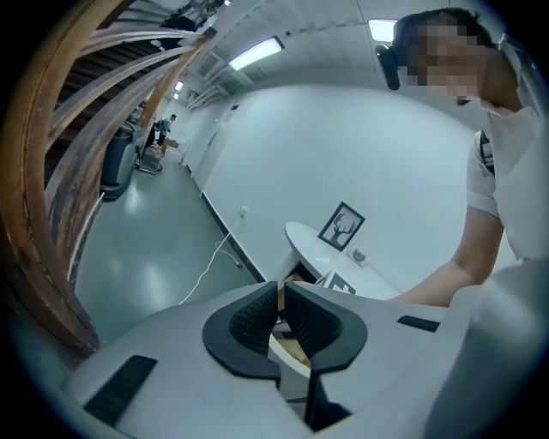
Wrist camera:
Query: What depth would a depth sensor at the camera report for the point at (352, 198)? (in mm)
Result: 813 mm.
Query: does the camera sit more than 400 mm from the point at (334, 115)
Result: Yes.
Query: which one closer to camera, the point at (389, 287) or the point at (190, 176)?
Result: The point at (389, 287).
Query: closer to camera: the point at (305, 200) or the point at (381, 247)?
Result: The point at (381, 247).
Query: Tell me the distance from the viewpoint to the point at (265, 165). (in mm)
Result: 1310 mm.
